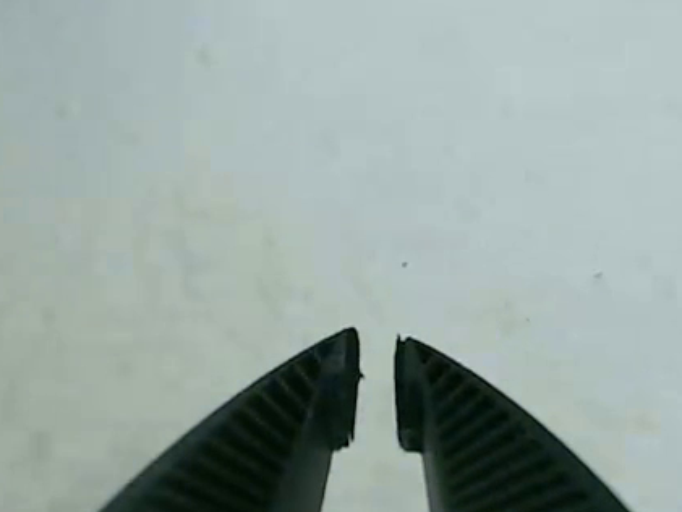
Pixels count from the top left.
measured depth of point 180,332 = 23.5 centimetres
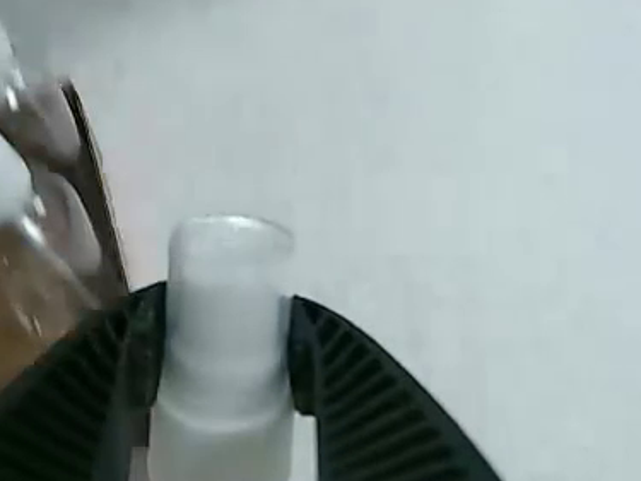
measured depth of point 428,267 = 32.0 centimetres
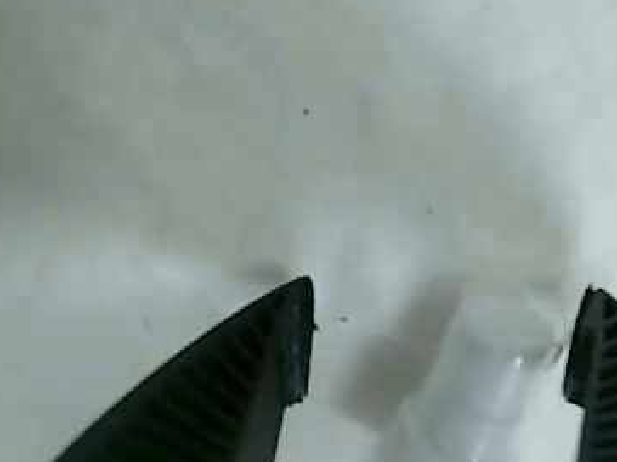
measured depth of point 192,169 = 12.1 centimetres
